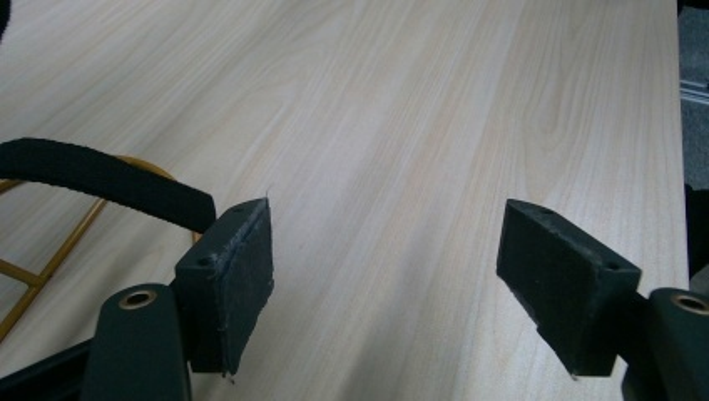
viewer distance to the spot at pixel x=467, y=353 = 15 centimetres.
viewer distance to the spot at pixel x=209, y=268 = 7 centimetres.
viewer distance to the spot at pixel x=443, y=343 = 15 centimetres.
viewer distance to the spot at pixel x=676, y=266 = 17 centimetres.
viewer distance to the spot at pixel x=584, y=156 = 20 centimetres.
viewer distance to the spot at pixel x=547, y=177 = 20 centimetres.
